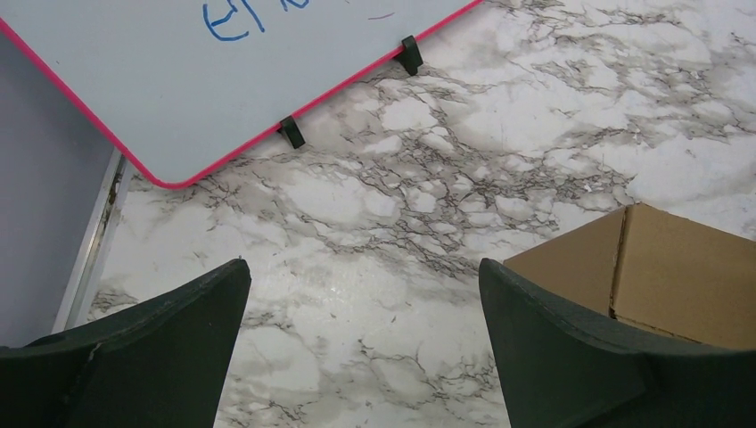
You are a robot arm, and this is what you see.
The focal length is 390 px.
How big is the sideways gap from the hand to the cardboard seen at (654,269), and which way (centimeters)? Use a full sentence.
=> The off-center distance of the cardboard seen at (654,269) from the gripper centerline is 14.4 cm right.
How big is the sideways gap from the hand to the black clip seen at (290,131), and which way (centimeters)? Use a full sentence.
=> The off-center distance of the black clip seen at (290,131) from the gripper centerline is 7.9 cm left.
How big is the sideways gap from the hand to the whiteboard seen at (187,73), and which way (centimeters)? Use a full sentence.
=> The off-center distance of the whiteboard seen at (187,73) from the gripper centerline is 15.2 cm left.
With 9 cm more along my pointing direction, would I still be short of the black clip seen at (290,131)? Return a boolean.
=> true
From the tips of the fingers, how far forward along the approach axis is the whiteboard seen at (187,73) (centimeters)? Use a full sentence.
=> The fingertips would come level with the whiteboard seen at (187,73) after a forward move of 21.7 cm.
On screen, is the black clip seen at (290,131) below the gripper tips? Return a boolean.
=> False.
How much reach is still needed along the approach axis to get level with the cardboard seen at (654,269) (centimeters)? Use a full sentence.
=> Along where the gripper points, the separation between its tips and the cardboard seen at (654,269) is 2.1 cm.
